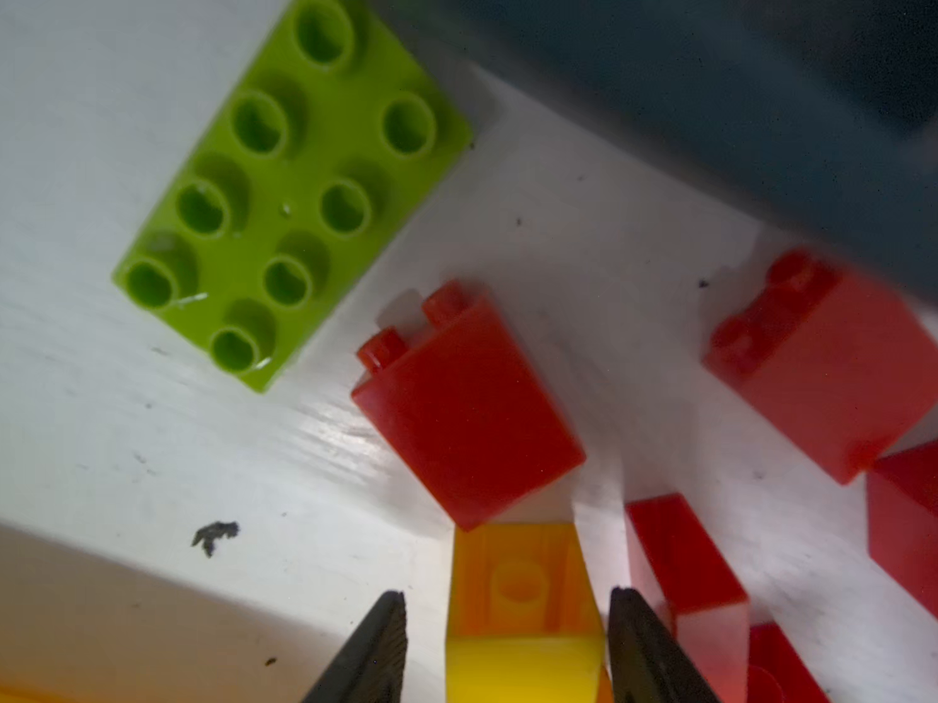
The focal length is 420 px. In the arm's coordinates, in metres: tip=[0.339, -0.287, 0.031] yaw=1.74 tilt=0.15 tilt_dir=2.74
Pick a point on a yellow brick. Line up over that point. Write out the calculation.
Yellow brick: pixel (523, 681)
Going straight down, the gripper lands at: (513, 612)
Error right in the image: about 0.000 m
Error up in the image: about 0.000 m
Image right, in the arm's axes = (cos(yaw), sin(yaw)) = (cos(1.74), sin(1.74)) = (-0.168, 0.986)
Image up, in the arm's axes = (-sin(yaw), cos(yaw)) = (-0.986, -0.168)
Move = error right * image right + error up * image up = 0.000 * (-0.168, 0.986) + 0.000 * (-0.986, -0.168) = (0.000, 0.000) m
New position = tip + move = (0.339, -0.287) + (0.000, 0.000) = (0.339, -0.287) m
Length of the move = sqrt(0.000^2 + 0.000^2) = 0.000 m
Lined up already (within 0.02 m)? 0.000 < 0.02, so yes
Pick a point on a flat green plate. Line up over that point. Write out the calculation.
Flat green plate: pixel (288, 196)
Going straight down, the gripper lands at: (513, 612)
Error right in the image: about -0.039 m
Error up in the image: about 0.083 m
Image right, in the arm's axes = (cos(yaw), sin(yaw)) = (cos(1.74), sin(1.74)) = (-0.168, 0.986)
Image up, in the arm's axes = (-sin(yaw), cos(yaw)) = (-0.986, -0.168)
Move = error right * image right + error up * image up = -0.039 * (-0.168, 0.986) + 0.083 * (-0.986, -0.168) = (-0.075, -0.052) m
New position = tip + move = (0.339, -0.287) + (-0.075, -0.052) = (0.264, -0.339) m
Length of the move = sqrt((-0.075)^2 + (-0.052)^2) = 0.091 m
Lined up already (within 0.02 m)? 0.091 >= 0.02, so no
